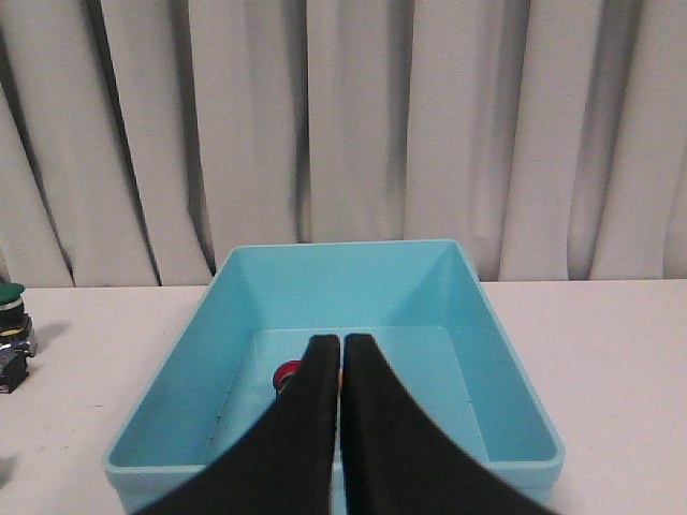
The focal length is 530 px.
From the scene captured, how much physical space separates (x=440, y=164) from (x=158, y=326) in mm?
373

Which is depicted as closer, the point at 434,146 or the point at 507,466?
the point at 507,466

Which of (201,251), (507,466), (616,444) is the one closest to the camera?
(507,466)

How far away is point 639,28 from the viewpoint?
0.53m

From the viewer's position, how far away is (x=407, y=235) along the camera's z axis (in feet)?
2.14

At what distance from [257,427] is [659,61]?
0.60 metres

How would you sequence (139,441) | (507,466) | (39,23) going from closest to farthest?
(507,466) < (139,441) < (39,23)

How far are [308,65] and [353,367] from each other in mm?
525

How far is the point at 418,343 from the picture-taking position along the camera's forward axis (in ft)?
1.77

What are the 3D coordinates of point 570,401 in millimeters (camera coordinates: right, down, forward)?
(198, 135, 457)

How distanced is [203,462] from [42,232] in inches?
17.29

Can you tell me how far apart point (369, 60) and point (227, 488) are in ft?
1.83

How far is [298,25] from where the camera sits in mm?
567

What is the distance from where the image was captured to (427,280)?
55.1 cm

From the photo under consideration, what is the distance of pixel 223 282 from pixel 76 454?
18.2cm

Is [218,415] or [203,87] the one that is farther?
[203,87]

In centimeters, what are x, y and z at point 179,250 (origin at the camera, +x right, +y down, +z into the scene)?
(-20.7, 0.7, 68.4)

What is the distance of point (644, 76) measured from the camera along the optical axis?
0.54m

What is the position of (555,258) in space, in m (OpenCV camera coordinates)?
(0.264, 0.016, 0.651)

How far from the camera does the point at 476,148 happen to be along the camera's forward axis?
60.0 centimetres

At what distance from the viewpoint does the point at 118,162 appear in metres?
0.64

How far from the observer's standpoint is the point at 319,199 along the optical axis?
24.93 inches

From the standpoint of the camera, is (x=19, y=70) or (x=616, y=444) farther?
(x=19, y=70)
